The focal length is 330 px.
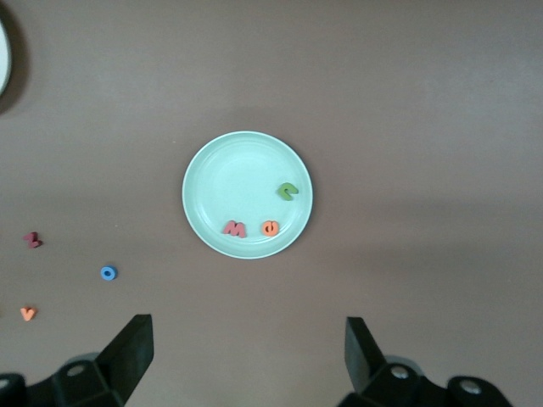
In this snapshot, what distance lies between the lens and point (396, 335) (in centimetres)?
56.0

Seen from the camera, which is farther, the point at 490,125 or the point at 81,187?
the point at 81,187

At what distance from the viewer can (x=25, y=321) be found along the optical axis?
1.983 ft

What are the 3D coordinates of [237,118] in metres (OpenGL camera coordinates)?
(-0.055, 0.131, -0.499)

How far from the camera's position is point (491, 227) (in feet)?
1.671

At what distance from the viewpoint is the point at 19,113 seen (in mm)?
520

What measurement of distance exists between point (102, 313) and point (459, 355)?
635 millimetres

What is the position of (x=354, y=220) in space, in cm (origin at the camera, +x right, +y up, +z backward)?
(12.8, -2.4, -52.1)

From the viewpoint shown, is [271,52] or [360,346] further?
[271,52]

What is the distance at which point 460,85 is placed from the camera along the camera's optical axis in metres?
0.468

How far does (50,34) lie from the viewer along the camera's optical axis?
49.0 cm

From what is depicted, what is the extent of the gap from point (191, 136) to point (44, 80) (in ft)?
0.805

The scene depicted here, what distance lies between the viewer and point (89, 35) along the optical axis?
0.487m

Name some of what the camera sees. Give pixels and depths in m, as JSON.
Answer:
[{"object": "green plate", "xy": [230, 181], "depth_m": 0.514}]

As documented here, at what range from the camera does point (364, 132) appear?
491 millimetres

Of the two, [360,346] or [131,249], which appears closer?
[360,346]

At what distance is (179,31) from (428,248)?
0.507 m

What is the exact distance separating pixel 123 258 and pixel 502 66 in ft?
2.159
